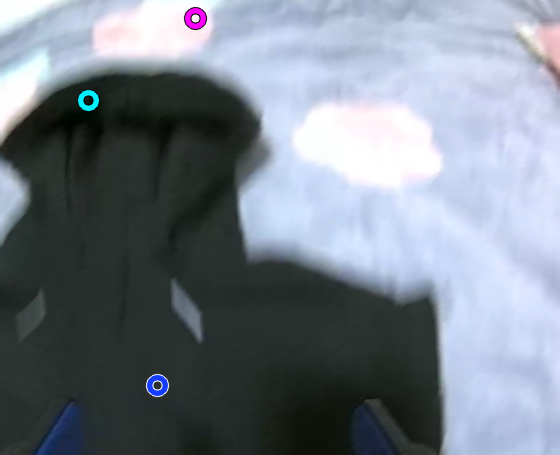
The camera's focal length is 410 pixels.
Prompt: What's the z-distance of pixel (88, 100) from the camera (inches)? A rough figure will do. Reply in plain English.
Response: Pixel (88, 100) appears at a camera distance of 14 in.

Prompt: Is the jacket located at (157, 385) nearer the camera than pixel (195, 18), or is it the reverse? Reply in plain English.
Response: The jacket located at (157, 385) and pixel (195, 18) differ in depth, and the closer of them is the jacket located at (157, 385).

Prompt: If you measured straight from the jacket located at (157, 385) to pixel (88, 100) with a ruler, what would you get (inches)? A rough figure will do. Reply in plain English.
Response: In the real scene, the jacket located at (157, 385) and pixel (88, 100) are separated by 11 in, point to point.

